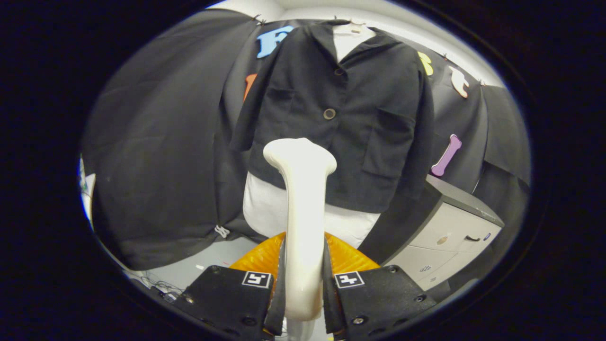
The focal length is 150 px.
The point at (259, 178) appears at a camera distance of 340 millimeters.
Measured from the camera, the closer of the point at (237, 226) and the point at (260, 162) is the point at (260, 162).
As the crow flies, the point at (303, 61) to the point at (226, 73) is 728 millimeters.
From where the picture was taken, the point at (226, 73) is about 637 millimeters away.
The z-distance from the camera to the point at (389, 108) is 256 millimeters.
The camera sees the point at (193, 244) at a depth of 887 millimeters.
